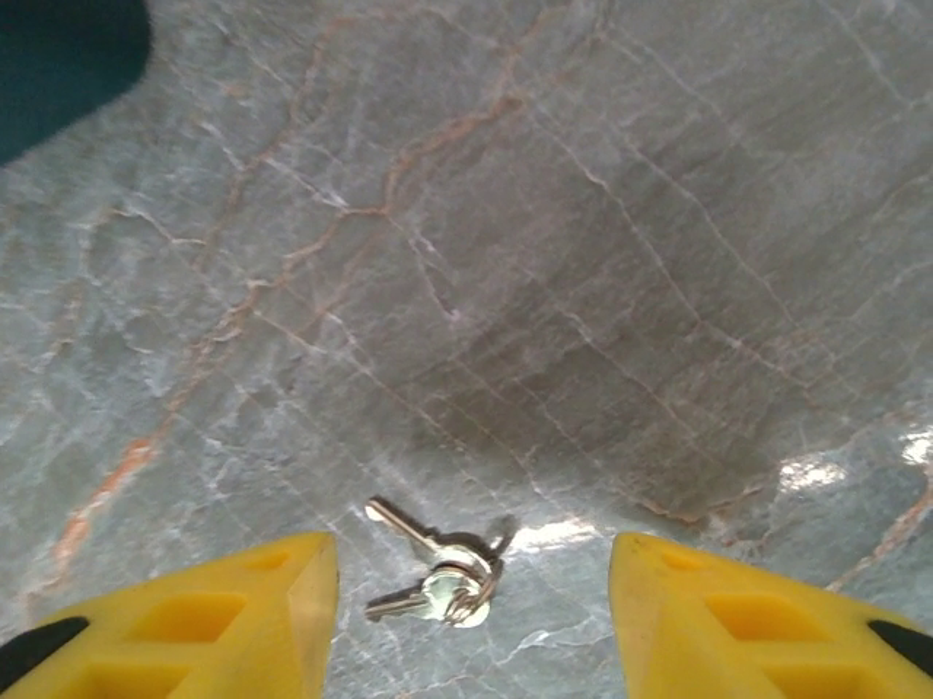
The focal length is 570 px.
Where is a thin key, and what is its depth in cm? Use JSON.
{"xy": [381, 510], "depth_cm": 11.9}
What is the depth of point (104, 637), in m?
0.061
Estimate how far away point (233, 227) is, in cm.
11.4
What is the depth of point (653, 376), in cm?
9.8
